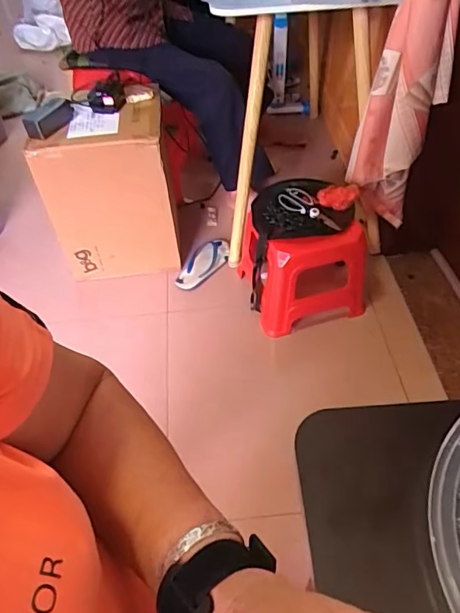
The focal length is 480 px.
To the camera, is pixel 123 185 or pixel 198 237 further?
pixel 198 237

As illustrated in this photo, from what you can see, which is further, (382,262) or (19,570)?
(382,262)

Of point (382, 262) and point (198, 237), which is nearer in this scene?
point (382, 262)

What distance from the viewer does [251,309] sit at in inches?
55.69

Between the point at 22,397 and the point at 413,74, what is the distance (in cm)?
113.3

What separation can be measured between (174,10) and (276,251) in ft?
3.897

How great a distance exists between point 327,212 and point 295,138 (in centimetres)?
97.3

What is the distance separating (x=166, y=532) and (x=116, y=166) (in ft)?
3.881

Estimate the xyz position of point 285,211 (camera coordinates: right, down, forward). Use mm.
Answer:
(148, -254, 1283)

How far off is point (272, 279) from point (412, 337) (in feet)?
1.461

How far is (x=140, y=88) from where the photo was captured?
141.4 centimetres

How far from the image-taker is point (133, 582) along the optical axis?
1.004ft

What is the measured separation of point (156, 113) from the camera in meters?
1.382

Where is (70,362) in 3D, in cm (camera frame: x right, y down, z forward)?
(-12.1, 4.3, 36.4)

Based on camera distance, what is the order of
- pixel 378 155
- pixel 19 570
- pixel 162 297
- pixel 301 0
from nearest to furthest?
pixel 19 570, pixel 301 0, pixel 378 155, pixel 162 297

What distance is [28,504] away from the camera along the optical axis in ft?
0.742

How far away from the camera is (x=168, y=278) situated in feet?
5.008

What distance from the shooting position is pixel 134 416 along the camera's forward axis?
1.153 ft

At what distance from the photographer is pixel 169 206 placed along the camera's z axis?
143.7cm

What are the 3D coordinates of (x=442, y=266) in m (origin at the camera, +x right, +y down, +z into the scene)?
(0.669, -0.126, 1.513)

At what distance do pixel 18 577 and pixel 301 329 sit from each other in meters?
1.208

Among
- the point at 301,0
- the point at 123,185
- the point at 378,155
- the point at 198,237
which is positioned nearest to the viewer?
the point at 301,0

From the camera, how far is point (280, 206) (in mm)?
1291
